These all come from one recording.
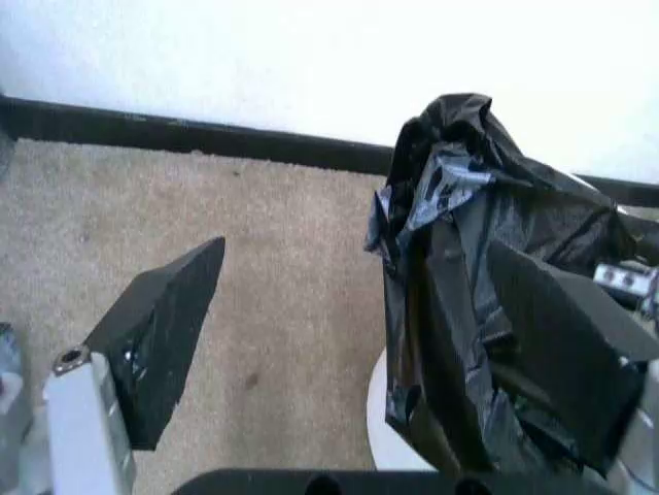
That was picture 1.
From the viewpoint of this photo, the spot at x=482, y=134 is 255 millimetres away.
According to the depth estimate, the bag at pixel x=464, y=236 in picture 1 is 252 millimetres from the camera.
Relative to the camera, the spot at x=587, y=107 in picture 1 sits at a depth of 623 millimetres.
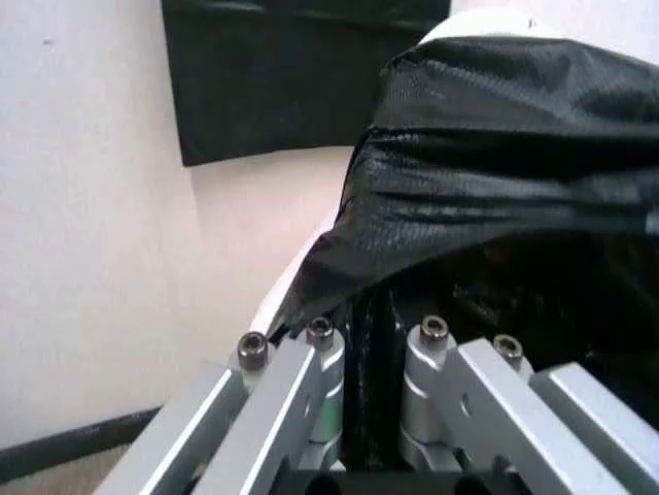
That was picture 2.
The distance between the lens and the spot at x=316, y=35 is 335 millimetres.
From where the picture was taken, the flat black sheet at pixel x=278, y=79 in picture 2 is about 351 millimetres away.
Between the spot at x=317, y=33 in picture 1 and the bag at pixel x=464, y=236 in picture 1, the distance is 344 millimetres.
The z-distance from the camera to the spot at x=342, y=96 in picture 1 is 554 millimetres.
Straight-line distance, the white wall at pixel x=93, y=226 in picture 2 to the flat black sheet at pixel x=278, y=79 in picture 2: 259 millimetres.
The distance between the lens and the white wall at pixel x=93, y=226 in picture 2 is 393 millimetres.
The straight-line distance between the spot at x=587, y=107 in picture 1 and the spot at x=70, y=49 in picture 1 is 863 millimetres.
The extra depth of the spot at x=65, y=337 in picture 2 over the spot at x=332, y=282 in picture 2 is 345 millimetres.
